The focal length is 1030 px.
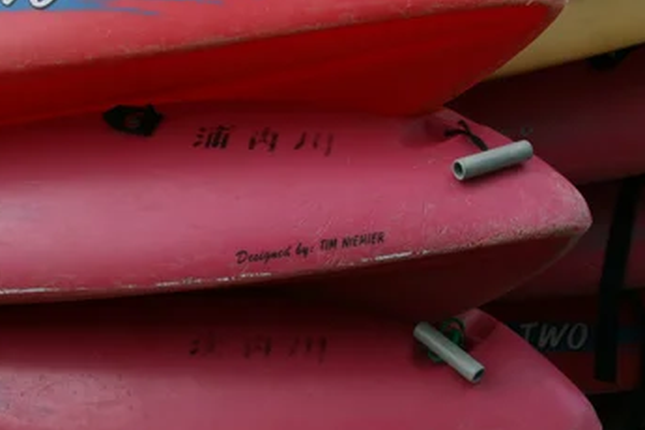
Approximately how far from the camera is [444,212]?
3.39ft

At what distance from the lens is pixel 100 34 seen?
1045mm

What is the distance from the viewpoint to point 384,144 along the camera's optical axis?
1.11 m

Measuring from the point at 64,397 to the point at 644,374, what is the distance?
3.65 ft

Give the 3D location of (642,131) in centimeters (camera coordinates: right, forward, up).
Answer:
(50, 164, 13)

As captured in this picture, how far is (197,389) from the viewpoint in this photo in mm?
1109

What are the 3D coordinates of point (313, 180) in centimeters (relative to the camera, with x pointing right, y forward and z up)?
(-1, 107, 4)

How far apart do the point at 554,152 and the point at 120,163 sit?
80cm

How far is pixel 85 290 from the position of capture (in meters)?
1.05

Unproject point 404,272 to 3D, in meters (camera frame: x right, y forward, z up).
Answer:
(0.09, 1.16, -0.06)

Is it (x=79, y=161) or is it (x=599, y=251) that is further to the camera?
(x=599, y=251)

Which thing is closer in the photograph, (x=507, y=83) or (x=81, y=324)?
(x=81, y=324)

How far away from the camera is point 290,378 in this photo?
3.69ft

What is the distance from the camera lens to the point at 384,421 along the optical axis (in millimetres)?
1091

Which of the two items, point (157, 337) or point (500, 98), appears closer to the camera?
point (157, 337)

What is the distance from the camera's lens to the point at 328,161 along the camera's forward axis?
1.09m

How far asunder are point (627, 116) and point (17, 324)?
100 cm

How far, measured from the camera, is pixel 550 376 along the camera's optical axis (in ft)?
3.85

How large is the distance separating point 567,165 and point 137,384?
838 millimetres

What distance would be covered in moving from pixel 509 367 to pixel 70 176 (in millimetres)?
533

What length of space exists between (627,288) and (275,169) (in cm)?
87
